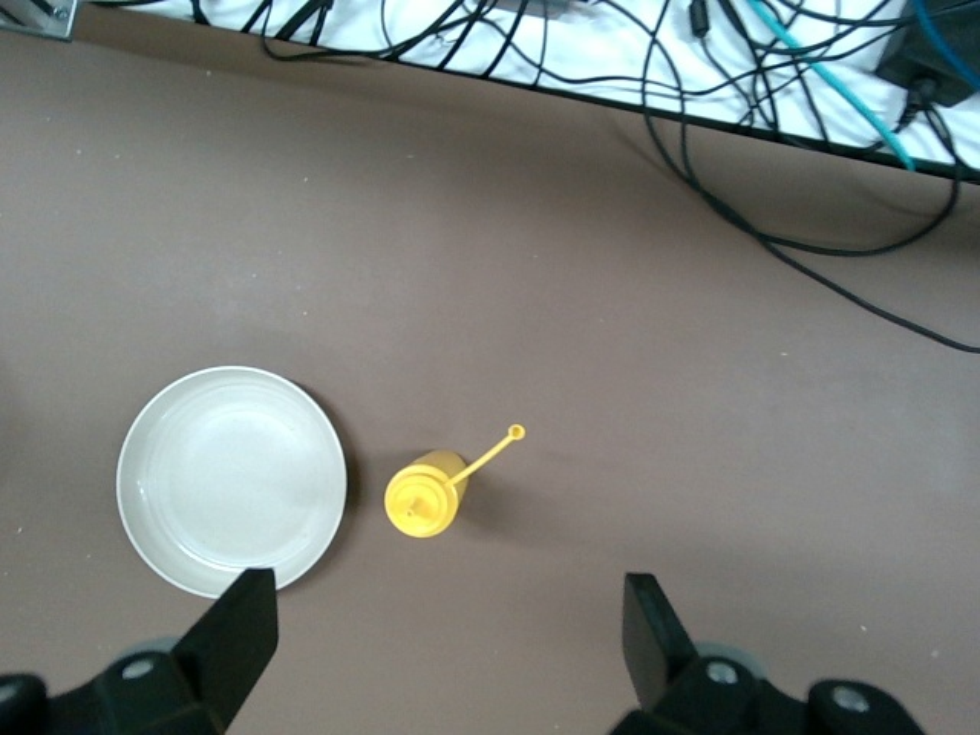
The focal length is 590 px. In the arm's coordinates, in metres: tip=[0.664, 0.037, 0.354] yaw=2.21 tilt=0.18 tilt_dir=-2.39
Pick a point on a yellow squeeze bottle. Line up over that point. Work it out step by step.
Yellow squeeze bottle: at (423, 496)
Going straight down, the gripper lands at: (486, 464)
Gap right in the image ≈ -0.037 m
Gap up in the image ≈ -0.006 m
Image right, in the arm's axes = (cos(yaw), sin(yaw)) = (cos(2.21), sin(2.21)) = (-0.597, 0.803)
Image up, in the arm's axes = (-sin(yaw), cos(yaw)) = (-0.803, -0.597)
Move = gap right × image right + gap up × image up = -0.037 × (-0.597, 0.803) + (-0.006) × (-0.803, -0.597) = (0.027, -0.026) m
Goal = tip + move = (0.664, 0.037) + (0.027, -0.026) = (0.691, 0.011) m
Distance to move = √(0.027² + (-0.026)²) = 0.037 m
Lined up to begin with (within 0.02 m)? 0.037 ≥ 0.02, so no
